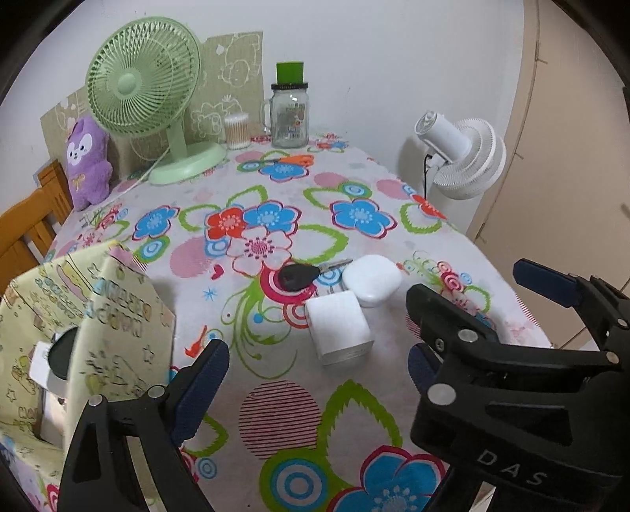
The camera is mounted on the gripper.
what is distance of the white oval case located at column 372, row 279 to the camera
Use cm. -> about 20.3 centimeters
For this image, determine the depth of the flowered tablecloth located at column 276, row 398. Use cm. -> about 15.2 centimeters
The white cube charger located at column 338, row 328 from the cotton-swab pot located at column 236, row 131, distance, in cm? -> about 46.7 centimeters
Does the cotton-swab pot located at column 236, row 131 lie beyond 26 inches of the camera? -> no
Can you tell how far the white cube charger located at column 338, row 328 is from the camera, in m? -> about 0.166 meters
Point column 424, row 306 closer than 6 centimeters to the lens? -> no
